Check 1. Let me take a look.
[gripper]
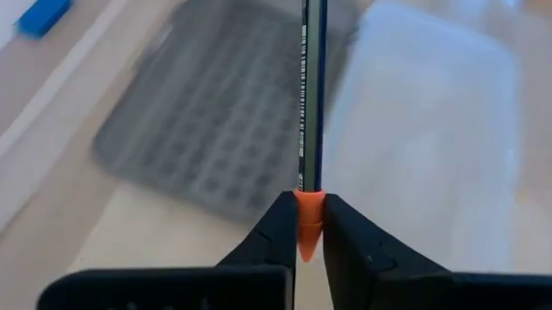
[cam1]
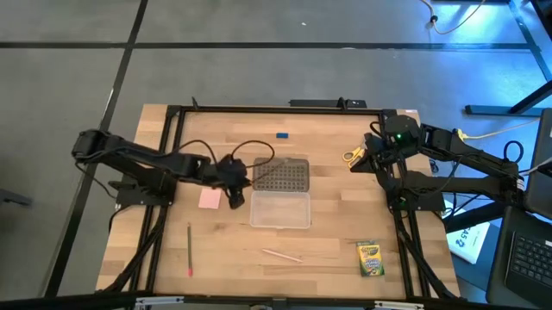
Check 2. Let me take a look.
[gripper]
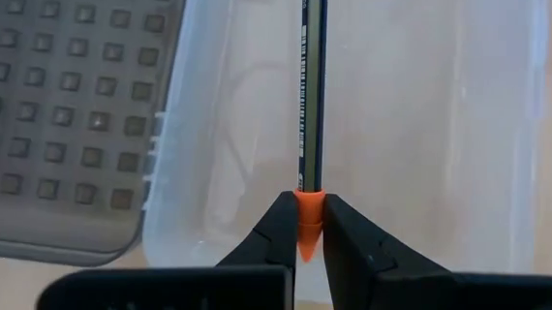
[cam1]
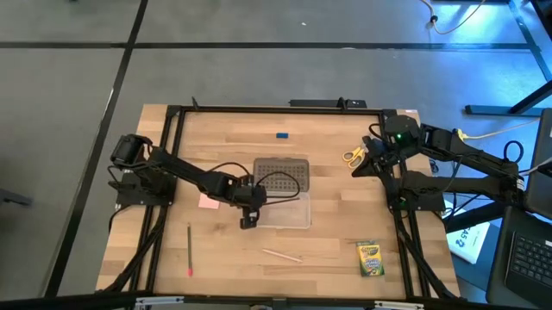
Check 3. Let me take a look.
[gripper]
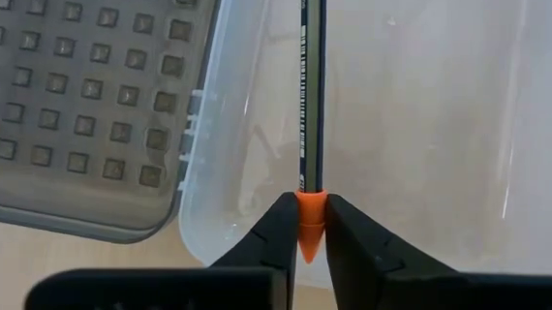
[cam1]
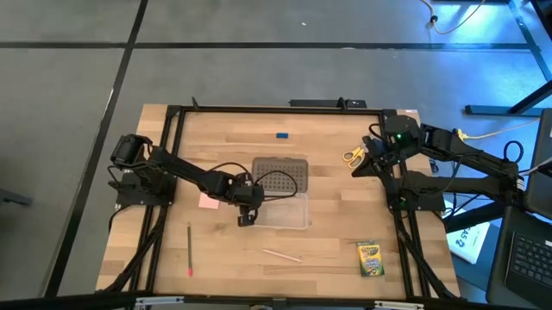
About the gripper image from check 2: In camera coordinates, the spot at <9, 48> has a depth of 0.15 m.
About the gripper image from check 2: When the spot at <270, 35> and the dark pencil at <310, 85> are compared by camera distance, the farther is the spot at <270, 35>.
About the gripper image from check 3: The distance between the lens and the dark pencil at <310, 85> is 0.10 m.
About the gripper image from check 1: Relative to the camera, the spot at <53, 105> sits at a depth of 0.25 m.
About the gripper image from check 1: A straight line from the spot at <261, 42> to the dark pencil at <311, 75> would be 0.19 m long.
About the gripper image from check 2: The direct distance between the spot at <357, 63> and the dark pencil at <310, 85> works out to 0.06 m.
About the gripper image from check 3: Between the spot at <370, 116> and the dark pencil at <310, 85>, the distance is 0.05 m.
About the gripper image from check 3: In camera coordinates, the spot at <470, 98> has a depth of 0.13 m.
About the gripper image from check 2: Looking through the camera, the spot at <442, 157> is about 0.14 m away.
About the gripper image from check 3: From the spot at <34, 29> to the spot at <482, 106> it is 0.20 m.
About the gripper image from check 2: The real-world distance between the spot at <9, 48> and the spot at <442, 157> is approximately 0.21 m.
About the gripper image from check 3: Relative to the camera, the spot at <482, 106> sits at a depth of 0.13 m.
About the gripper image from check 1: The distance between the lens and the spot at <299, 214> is 0.09 m.
